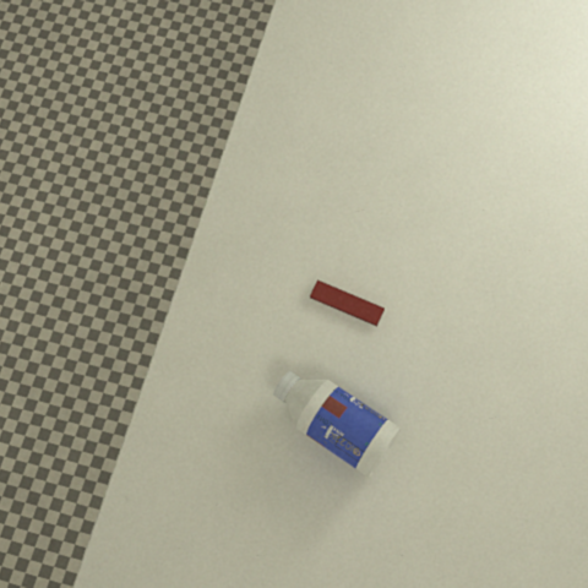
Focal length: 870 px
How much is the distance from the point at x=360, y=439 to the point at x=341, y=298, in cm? 16.9cm
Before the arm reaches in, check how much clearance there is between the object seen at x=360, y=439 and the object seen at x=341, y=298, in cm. 8.2cm
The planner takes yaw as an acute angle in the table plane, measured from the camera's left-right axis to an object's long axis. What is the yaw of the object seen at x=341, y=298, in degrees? 25°
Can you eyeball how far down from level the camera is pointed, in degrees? 71°
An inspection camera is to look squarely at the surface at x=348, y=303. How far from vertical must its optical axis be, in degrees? 1°
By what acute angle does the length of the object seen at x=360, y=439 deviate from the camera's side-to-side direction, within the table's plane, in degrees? 35°
